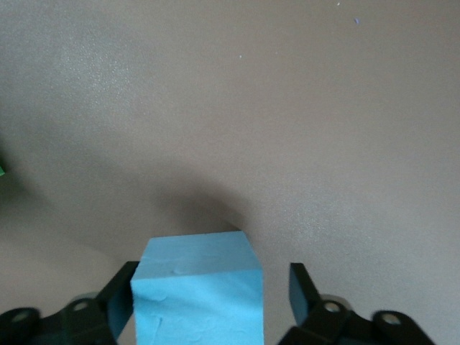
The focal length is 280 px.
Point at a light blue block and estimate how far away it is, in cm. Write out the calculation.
Position in the image: (197, 284)
Edges: (132, 289), (262, 288)
Apparent size = sqrt((262 - 132)**2 + (289 - 288)**2) = 130 px
Real size ~ 5.9 cm
Depth = focal length * real size / apparent size = 280 * 5.9 / 130 = 12.7 cm
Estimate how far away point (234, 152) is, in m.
0.182
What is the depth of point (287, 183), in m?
0.188
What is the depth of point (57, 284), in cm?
17.8
